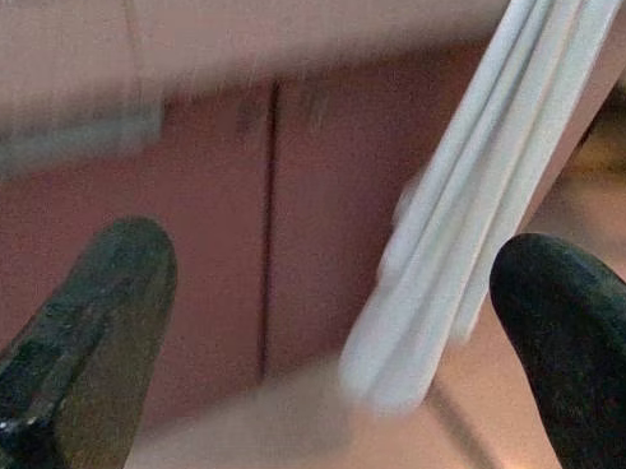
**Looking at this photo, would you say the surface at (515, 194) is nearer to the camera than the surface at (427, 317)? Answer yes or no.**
yes

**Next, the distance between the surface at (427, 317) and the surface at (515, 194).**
They're about 17.5 cm apart.

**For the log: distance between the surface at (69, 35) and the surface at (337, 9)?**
I'd say 15.9 cm.

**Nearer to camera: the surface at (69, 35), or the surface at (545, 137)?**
The surface at (69, 35) is closer to the camera.

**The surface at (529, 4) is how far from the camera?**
Its depth is about 35.8 cm.

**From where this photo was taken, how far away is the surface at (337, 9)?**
Looks like 32.1 cm.

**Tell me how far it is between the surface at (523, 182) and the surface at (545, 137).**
Around 4.8 cm.

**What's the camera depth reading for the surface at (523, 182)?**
Roughly 45.5 cm from the viewpoint.

